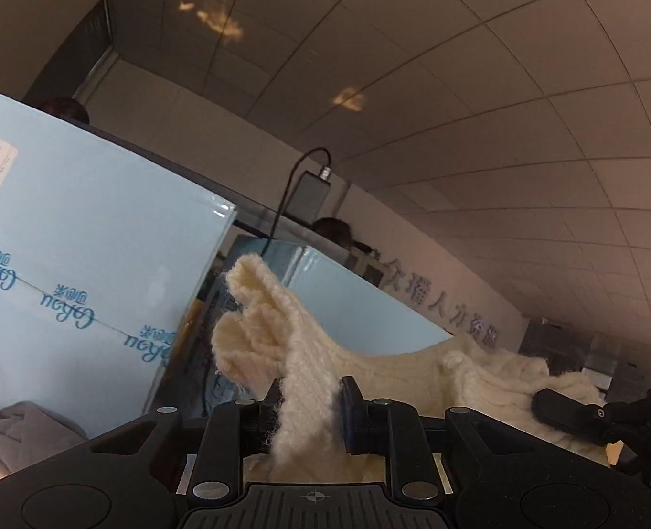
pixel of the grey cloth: column 34, row 429
